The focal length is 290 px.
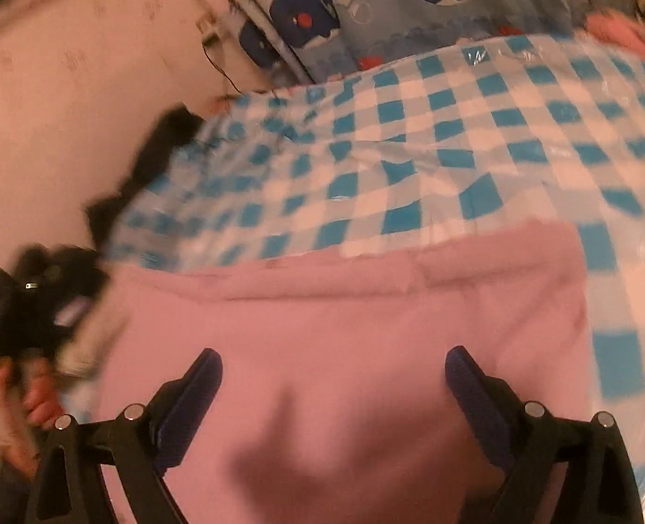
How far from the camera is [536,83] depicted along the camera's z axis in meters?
0.348

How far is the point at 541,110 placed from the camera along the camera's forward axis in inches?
13.13

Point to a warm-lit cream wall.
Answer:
[52, 100]

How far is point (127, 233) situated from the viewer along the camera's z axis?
2.078 ft

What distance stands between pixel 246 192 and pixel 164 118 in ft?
1.330

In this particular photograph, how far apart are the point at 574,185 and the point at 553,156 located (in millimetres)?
70

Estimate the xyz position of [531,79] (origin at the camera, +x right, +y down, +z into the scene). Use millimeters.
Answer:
(393, -358, 356)

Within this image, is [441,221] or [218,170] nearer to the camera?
[441,221]

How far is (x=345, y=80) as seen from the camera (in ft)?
2.235

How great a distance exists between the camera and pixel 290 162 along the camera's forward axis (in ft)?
2.084

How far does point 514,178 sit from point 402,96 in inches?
14.56

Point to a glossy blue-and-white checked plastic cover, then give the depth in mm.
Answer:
[496,114], 387 mm

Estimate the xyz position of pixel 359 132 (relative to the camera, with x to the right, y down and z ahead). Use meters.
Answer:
(0.077, -0.275, 0.562)

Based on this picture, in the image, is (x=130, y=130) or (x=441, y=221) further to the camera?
(x=130, y=130)

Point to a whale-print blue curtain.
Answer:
(379,11)

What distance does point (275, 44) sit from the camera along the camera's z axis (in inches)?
29.50

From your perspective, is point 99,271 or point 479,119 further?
point 99,271

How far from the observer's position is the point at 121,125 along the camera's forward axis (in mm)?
820

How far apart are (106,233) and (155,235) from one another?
0.817ft

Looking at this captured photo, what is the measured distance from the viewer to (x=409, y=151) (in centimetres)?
44.8
